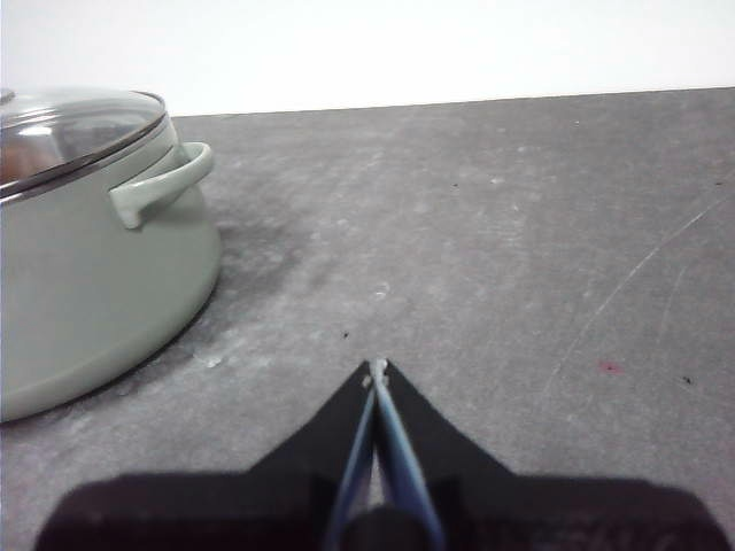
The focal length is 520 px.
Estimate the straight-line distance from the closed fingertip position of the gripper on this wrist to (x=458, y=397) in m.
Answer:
0.163

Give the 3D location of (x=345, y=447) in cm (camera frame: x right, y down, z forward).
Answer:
(-0.5, 2.9, 8.6)

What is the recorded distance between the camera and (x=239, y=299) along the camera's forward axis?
1.308ft

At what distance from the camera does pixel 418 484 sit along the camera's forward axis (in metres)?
0.078

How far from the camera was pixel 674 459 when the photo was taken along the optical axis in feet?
0.774

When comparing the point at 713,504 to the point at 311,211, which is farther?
the point at 311,211

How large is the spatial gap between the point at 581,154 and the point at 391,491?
50.7cm

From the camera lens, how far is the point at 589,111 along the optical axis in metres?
0.638

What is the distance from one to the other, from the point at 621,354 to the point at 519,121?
1.393ft

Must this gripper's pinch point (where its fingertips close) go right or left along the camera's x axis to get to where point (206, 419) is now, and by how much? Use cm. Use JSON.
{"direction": "left", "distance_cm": 9.7}

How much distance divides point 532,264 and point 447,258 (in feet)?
0.210

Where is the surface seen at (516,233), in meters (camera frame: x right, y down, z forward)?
(0.113, -0.033, 0.421)

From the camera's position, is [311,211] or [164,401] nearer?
[164,401]

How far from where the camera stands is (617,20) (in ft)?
2.119

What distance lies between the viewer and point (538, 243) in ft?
1.322

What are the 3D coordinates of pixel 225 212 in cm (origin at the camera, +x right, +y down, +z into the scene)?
(-15.7, -6.3, 53.8)

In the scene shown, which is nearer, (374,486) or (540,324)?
(374,486)

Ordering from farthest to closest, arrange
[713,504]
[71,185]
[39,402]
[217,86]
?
[217,86] > [39,402] > [71,185] > [713,504]

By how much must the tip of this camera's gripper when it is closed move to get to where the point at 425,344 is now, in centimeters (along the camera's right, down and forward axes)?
(3.1, 1.9, 19.0)

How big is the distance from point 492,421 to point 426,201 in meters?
0.271

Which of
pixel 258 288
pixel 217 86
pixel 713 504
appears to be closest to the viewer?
pixel 713 504

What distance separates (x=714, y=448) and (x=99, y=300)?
0.320m

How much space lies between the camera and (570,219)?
0.427 metres

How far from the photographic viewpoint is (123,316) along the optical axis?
0.302m

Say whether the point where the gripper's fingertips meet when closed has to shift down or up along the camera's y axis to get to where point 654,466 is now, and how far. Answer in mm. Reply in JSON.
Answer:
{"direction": "down", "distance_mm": 61}

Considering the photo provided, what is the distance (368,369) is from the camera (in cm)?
11.9

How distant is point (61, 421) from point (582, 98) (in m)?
0.675
